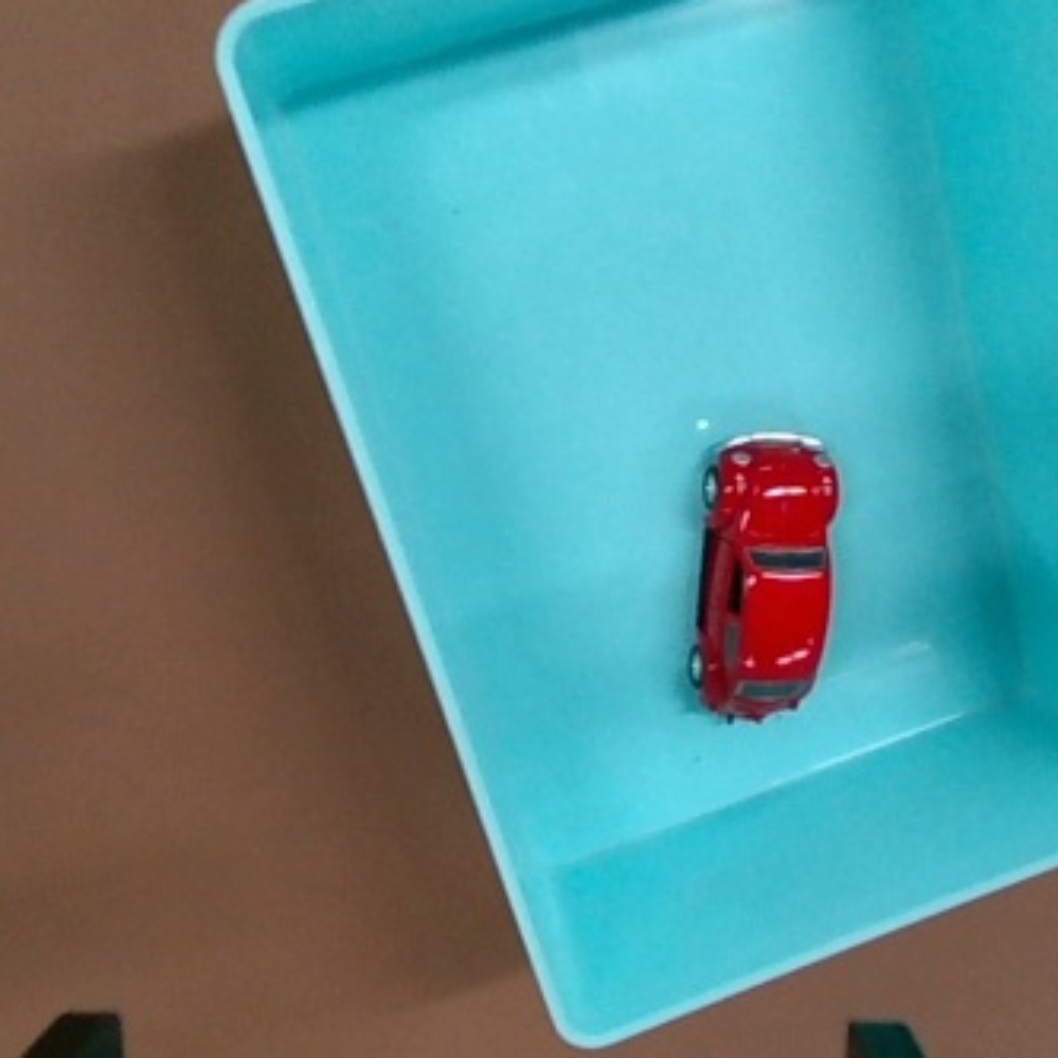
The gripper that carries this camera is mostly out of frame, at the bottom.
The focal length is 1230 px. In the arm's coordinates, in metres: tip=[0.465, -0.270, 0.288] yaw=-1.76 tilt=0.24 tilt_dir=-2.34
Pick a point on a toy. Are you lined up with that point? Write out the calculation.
Toy: pixel (770, 484)
Going straight down, the gripper lands at: (371, 574)
Error right in the image: about 0.141 m
Error up in the image: about 0.030 m
Image right, in the arm's axes = (cos(yaw), sin(yaw)) = (cos(-1.76), sin(-1.76)) = (-0.188, -0.982)
Image up, in the arm's axes = (-sin(yaw), cos(yaw)) = (0.982, -0.188)
Move = error right * image right + error up * image up = 0.141 * (-0.188, -0.982) + 0.030 * (0.982, -0.188) = (0.003, -0.144) m
New position = tip + move = (0.465, -0.270) + (0.003, -0.144) = (0.468, -0.414) m
Length of the move = sqrt(0.003^2 + (-0.144)^2) = 0.144 m
Lined up (within 0.02 m)? 0.144 >= 0.02, so no
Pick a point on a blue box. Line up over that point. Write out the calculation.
Blue box: pixel (649, 176)
Going straight down, the gripper lands at: (371, 574)
Error right in the image: about 0.100 m
Error up in the image: about 0.136 m
Image right, in the arm's axes = (cos(yaw), sin(yaw)) = (cos(-1.76), sin(-1.76)) = (-0.188, -0.982)
Image up, in the arm's axes = (-sin(yaw), cos(yaw)) = (0.982, -0.188)
Move = error right * image right + error up * image up = 0.100 * (-0.188, -0.982) + 0.136 * (0.982, -0.188) = (0.115, -0.124) m
New position = tip + move = (0.465, -0.270) + (0.115, -0.124) = (0.580, -0.394) m
Length of the move = sqrt(0.115^2 + (-0.124)^2) = 0.169 m
Already lined up (within 0.02 m)? 0.169 >= 0.02, so no
